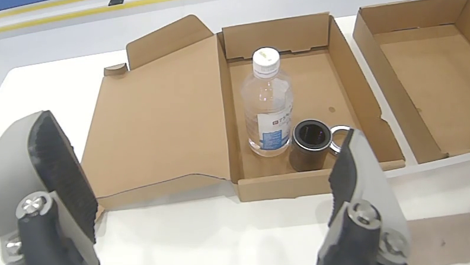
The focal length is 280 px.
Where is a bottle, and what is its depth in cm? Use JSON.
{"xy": [267, 90], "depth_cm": 33.9}
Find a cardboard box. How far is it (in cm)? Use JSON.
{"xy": [167, 129], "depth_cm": 46.0}
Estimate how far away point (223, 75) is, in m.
0.510
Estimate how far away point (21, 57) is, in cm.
227.1
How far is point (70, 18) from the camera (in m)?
2.497
